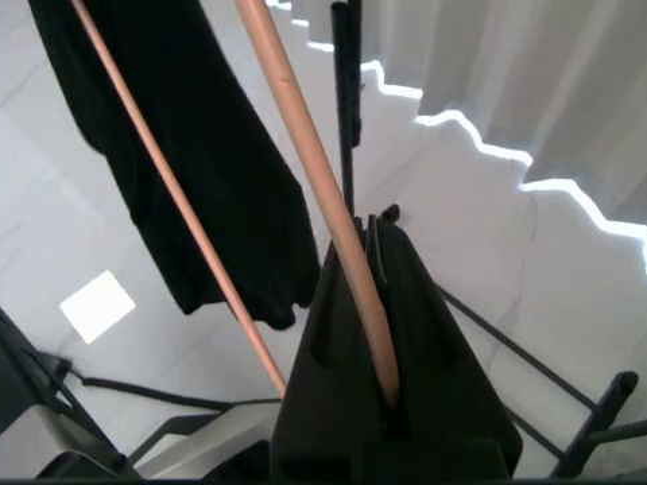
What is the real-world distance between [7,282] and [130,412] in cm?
55.0

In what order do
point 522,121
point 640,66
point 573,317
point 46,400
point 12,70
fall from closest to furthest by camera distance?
point 46,400 → point 640,66 → point 573,317 → point 522,121 → point 12,70

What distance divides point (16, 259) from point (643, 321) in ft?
5.677

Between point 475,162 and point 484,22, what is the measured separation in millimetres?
399

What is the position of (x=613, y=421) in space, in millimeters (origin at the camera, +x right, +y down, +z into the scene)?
(659, 405, 973)

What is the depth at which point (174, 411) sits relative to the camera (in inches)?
42.00

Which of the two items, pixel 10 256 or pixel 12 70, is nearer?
pixel 10 256

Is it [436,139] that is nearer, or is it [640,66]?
[640,66]

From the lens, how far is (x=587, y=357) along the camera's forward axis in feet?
3.508

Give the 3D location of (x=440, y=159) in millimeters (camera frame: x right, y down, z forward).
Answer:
(370, -263, 1388)

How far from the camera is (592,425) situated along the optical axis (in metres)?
0.981

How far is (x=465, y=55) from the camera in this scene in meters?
1.297

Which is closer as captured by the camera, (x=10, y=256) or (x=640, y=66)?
(x=640, y=66)

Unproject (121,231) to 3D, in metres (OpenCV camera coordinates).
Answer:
(-0.607, -0.034, 1.323)

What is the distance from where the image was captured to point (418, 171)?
1377 mm

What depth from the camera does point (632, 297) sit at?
1.129m

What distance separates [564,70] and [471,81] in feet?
1.001

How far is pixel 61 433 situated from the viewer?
13.52 inches

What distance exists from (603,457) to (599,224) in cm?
62.1

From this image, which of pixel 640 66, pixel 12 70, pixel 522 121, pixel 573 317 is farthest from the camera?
pixel 12 70

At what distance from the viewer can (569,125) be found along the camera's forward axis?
1170 millimetres

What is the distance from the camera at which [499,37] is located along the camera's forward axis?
1.186 m

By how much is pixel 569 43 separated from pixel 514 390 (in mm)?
853
